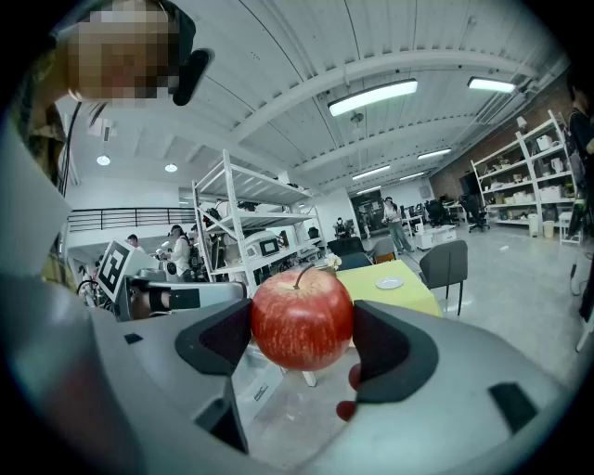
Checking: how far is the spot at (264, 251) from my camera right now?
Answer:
1.370 m
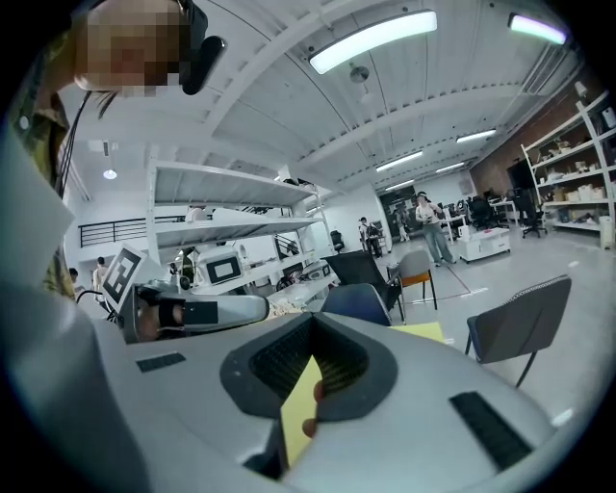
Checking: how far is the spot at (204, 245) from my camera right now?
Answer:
1.331 m
